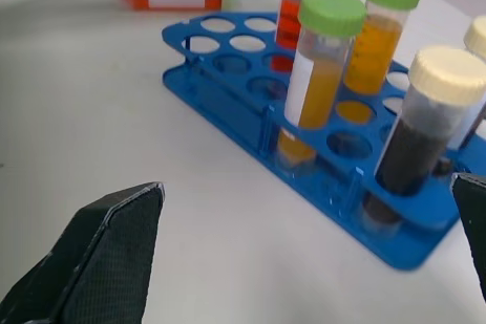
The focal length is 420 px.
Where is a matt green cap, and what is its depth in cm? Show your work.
Location: (331, 12)
Edge pixels: (300, 5), (364, 19)
Span in the image = √((364 - 300)² + (19 - 5)²) = 66 px
Physical span ≈ 3.4 cm
Depth = focal length · physical span / span in the image = 420 · 3.4 / 66 = 21.6 cm
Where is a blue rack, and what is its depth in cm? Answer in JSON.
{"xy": [228, 83], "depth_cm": 27.9}
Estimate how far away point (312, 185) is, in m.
0.272
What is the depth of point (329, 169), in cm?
27.5
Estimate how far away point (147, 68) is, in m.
0.353
